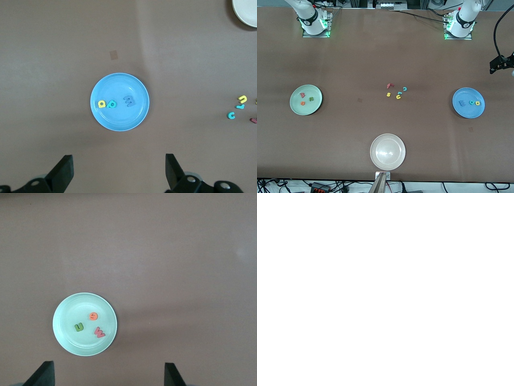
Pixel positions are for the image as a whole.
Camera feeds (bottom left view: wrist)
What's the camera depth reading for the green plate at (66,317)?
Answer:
The distance between the lens and the green plate at (66,317) is 583 mm.
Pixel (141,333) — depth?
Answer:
Seen from the camera, pixel (141,333) lies at a depth of 595 mm.
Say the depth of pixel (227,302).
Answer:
The picture puts pixel (227,302) at a depth of 597 mm.
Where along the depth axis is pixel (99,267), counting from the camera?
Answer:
Seen from the camera, pixel (99,267) lies at a depth of 587 mm.
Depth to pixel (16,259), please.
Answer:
Seen from the camera, pixel (16,259) lies at a depth of 582 mm.
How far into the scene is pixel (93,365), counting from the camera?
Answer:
In camera coordinates, pixel (93,365) has a depth of 595 mm.
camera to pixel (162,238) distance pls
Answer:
The range from the camera to pixel (162,238) is 588 mm.
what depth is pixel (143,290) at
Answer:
In this image, the depth of pixel (143,290) is roughly 592 mm.
